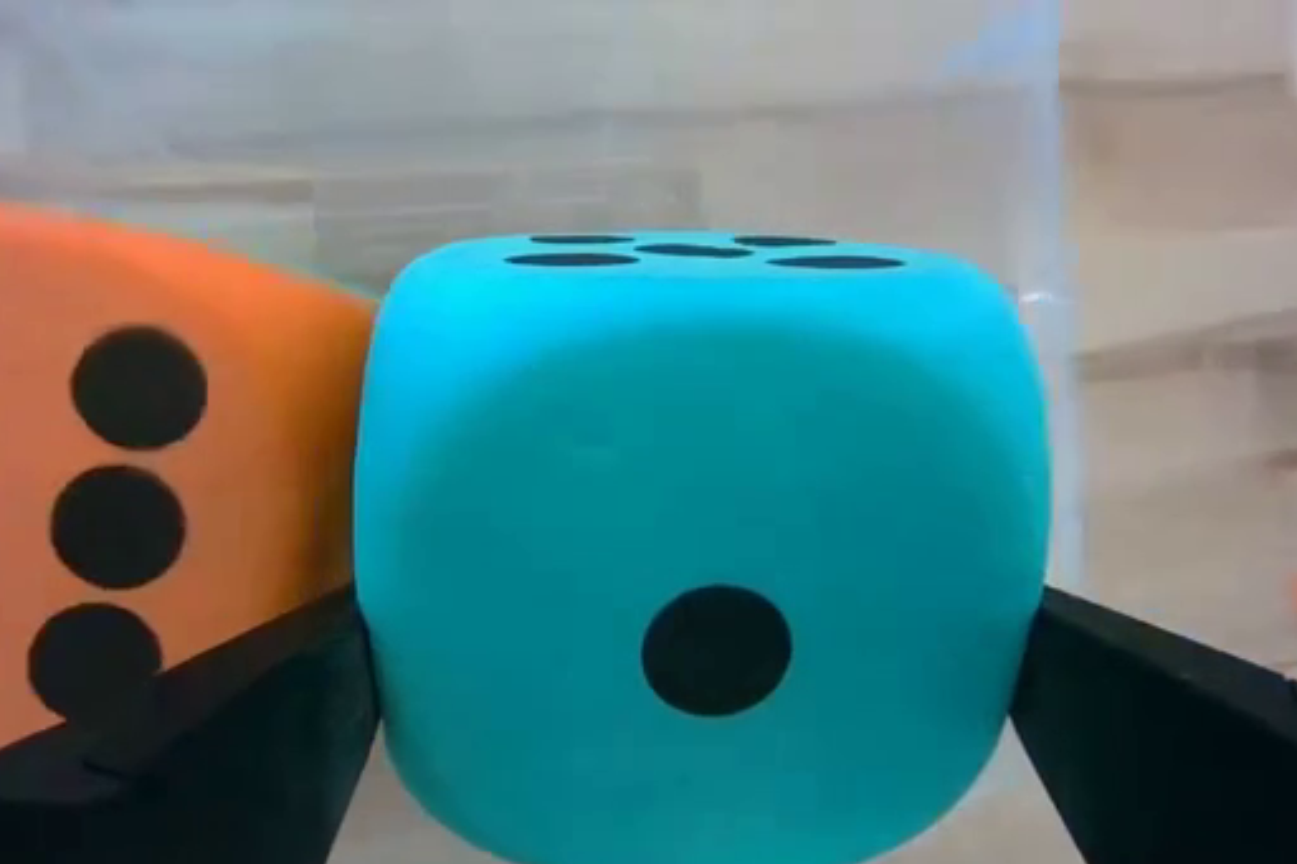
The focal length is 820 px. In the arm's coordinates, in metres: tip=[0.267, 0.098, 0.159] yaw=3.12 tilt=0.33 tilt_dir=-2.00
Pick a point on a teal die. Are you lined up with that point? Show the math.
Teal die: at (700, 470)
Spot straight below the gripper: (695, 606)
Error right in the picture ≈ -0.005 m
Error up in the picture ≈ 0.020 m
Picture right, in the arm's axes = (cos(yaw), sin(yaw)) = (cos(3.12), sin(3.12)) = (-1.000, 0.022)
Picture up, in the arm's axes = (-sin(yaw), cos(yaw)) = (-0.022, -1.000)
Move = error right × picture right + error up × picture up = -0.005 × (-1.000, 0.022) + 0.020 × (-0.022, -1.000) = (0.005, -0.020) m
Goal = tip + move = (0.267, 0.098) + (0.005, -0.020) = (0.272, 0.078) m
Length of the move = √(0.005² + (-0.020)²) = 0.021 m
Lined up (within 0.02 m)? 0.021 ≥ 0.02, so no
